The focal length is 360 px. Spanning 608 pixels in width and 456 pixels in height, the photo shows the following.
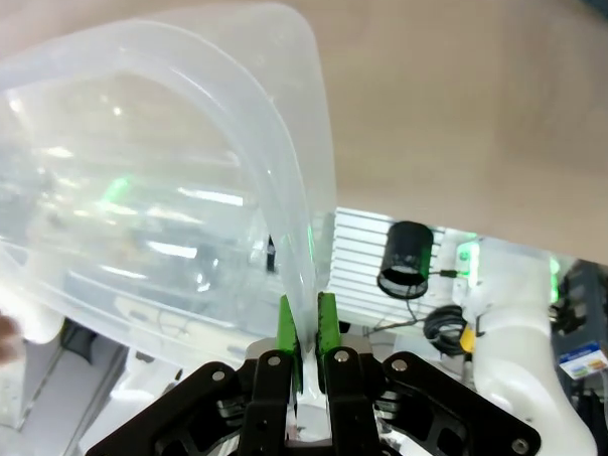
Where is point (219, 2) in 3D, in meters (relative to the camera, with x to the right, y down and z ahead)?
(-0.070, -0.190, 0.262)

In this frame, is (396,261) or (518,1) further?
(396,261)

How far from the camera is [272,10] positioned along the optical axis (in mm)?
256

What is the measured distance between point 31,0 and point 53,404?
332.3cm

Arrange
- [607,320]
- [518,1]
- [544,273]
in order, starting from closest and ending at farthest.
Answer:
1. [518,1]
2. [544,273]
3. [607,320]

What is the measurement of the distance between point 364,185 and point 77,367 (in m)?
3.301

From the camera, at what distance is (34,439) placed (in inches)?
84.48

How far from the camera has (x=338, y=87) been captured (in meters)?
0.299

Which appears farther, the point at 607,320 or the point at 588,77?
the point at 607,320

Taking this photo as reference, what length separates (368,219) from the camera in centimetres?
60.2

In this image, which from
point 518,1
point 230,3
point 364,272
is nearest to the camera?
point 518,1

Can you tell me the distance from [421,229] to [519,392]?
0.298 m

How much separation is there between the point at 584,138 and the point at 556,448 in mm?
330

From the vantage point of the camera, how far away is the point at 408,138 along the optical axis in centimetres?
31.4

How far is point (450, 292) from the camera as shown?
2.055ft

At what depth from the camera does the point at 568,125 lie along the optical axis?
245mm

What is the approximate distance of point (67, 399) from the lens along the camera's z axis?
241.1 centimetres

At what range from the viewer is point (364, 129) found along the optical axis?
321mm

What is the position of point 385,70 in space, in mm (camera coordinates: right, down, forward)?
(66, -128, 276)

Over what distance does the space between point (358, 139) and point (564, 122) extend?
0.190 metres

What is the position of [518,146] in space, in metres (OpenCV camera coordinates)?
(0.190, -0.072, 0.279)

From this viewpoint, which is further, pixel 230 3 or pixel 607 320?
pixel 607 320

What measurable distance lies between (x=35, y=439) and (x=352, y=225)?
3.384 meters
